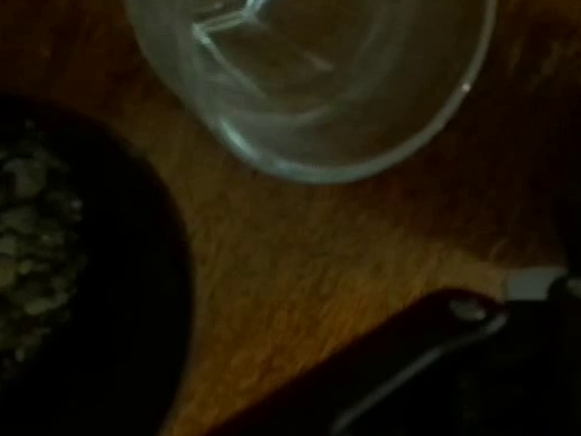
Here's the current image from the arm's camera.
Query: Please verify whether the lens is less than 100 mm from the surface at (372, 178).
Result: no
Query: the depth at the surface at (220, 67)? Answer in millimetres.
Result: The depth is 170 mm.
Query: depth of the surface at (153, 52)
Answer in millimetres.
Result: Maybe 155 mm.
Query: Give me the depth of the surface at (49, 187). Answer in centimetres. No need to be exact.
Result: The camera is 16 cm from the surface at (49, 187).
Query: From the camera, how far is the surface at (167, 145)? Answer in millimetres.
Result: The surface at (167, 145) sits about 179 mm away.
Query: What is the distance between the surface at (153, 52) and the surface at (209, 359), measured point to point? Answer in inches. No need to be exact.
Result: About 3 in, straight-line.
